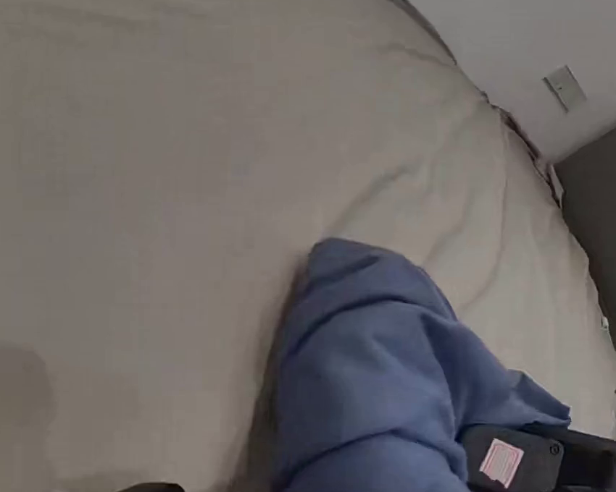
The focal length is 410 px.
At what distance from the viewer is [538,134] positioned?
1373mm

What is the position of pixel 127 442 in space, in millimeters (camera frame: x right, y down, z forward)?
(-56, 56, 108)

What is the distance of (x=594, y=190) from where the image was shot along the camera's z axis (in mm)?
1181

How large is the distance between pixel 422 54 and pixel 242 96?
68.2 cm

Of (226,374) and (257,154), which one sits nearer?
(226,374)

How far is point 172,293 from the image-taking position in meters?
0.148

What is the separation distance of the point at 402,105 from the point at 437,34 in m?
0.928

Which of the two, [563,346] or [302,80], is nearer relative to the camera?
[302,80]

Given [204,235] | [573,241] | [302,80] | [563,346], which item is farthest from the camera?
[573,241]

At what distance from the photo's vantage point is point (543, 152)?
1420 millimetres

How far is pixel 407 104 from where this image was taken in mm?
490

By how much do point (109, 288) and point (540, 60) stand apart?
1491mm

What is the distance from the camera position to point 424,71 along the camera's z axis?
0.684 meters

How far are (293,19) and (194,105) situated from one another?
23.9 cm

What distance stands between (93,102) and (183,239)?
79mm

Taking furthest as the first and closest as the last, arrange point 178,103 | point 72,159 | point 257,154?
point 257,154 > point 178,103 > point 72,159

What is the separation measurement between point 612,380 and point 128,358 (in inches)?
32.51

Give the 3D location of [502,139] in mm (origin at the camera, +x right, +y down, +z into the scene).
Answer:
(489, -290, 966)

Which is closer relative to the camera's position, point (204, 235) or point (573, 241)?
point (204, 235)

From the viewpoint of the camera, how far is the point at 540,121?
1333mm

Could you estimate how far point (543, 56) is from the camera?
1.157 m

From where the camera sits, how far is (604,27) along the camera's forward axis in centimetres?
102.2

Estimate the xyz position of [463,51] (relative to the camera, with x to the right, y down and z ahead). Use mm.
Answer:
(486, -663, 1217)
